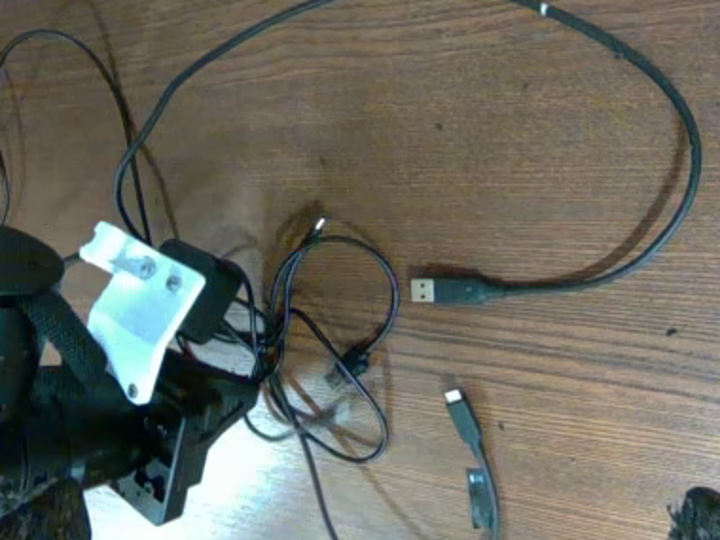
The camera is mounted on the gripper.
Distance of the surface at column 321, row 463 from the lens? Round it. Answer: About 39 cm.
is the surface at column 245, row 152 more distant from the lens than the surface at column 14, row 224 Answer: No.
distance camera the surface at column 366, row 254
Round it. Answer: About 35 cm.
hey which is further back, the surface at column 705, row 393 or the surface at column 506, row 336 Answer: The surface at column 506, row 336.
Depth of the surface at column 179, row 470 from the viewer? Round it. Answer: About 29 cm.
